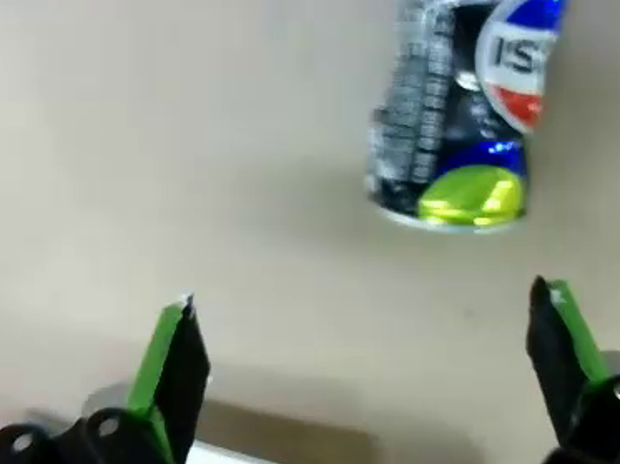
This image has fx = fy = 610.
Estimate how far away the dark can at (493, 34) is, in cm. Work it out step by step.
Physical span ≈ 4.6 cm
Edges: (397, 20), (556, 44)
Span in pixels = √((556 − 397)² + (44 − 20)²) = 161 px
Depth = focal length × physical span ÷ span in pixels = 610 × 4.6 ÷ 161 = 17.4 cm
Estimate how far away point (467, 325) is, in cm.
23.1
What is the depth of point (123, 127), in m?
0.246
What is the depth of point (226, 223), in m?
0.246
